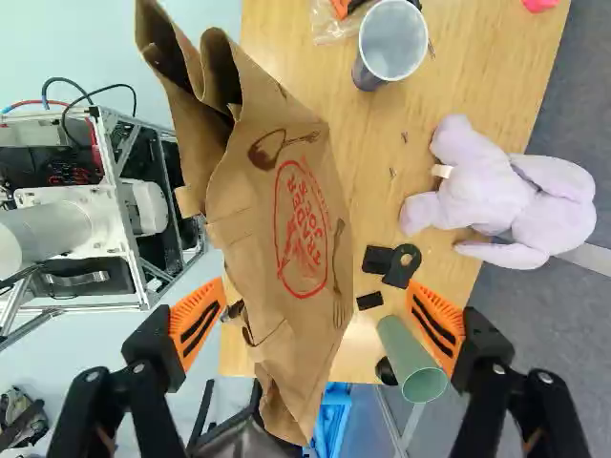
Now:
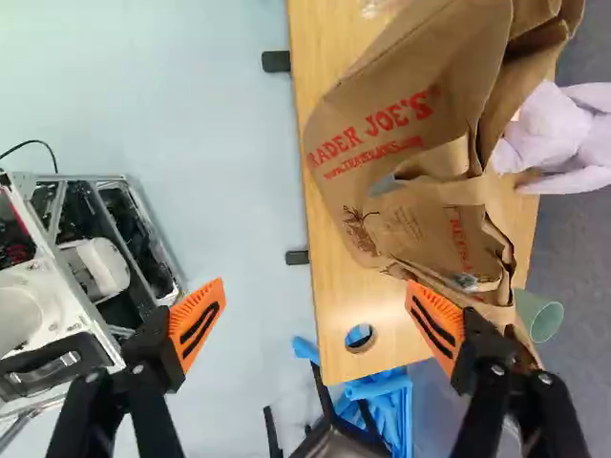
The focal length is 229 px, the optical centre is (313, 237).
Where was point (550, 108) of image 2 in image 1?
[476, 174]
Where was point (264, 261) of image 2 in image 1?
hidden
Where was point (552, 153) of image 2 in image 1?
[475, 219]
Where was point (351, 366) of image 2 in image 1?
[250, 364]
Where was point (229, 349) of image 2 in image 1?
hidden
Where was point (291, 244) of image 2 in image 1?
hidden
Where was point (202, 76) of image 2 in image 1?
hidden
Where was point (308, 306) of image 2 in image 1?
hidden
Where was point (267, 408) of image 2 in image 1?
[211, 381]
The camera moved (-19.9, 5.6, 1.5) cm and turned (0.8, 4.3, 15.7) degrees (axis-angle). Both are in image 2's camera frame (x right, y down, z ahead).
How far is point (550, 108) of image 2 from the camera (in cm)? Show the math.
Match in image 1: (476, 174)
Lens distortion: too large to triangulate
Depth ≈ 36.7 cm
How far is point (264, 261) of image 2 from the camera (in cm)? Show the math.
Match in image 1: hidden, so can't triangulate
Depth ≈ 114.7 cm
